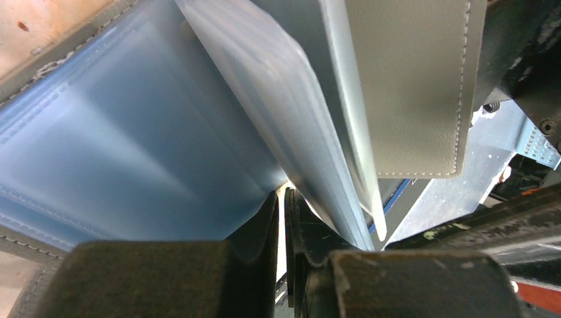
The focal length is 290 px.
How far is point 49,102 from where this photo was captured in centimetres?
7.4

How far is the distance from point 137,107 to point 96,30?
0.91 inches

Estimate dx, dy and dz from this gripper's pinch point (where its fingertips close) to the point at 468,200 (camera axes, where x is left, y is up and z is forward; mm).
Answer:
(-352, -60, 395)

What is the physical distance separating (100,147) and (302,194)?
0.249 ft

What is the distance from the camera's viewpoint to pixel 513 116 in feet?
1.68

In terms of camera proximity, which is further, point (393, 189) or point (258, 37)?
point (393, 189)

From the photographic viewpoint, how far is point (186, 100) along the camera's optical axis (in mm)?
98

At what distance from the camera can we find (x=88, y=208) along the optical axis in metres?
0.09

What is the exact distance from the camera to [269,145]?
4.18 inches

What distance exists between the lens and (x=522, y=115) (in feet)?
1.92

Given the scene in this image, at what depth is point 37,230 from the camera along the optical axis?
3.31 inches

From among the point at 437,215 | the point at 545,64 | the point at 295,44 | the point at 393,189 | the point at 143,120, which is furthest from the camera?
the point at 437,215

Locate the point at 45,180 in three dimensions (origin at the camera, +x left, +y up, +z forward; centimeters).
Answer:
(6.8, -0.6, 8.0)

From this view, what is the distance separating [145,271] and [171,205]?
0.08m

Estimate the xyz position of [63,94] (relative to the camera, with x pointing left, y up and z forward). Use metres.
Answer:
(0.059, 0.017, 0.075)

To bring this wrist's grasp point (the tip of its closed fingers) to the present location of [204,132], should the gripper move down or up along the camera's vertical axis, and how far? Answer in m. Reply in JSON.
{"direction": "up", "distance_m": 0.029}

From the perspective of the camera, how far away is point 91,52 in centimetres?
7.6

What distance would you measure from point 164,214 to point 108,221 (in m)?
0.02

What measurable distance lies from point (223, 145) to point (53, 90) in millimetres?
57

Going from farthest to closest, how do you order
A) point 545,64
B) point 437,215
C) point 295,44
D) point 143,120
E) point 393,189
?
point 437,215 > point 393,189 > point 545,64 > point 143,120 > point 295,44

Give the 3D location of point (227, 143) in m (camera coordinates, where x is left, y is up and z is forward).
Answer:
(0.024, 0.006, 0.117)

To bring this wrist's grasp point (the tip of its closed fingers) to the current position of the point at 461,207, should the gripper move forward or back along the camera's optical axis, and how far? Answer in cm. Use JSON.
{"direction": "forward", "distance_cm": 36.8}

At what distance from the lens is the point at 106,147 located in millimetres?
87

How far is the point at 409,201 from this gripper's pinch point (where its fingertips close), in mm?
197

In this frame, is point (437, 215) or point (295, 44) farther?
point (437, 215)

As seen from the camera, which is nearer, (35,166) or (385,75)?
(35,166)

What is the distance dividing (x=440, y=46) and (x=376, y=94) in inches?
0.98
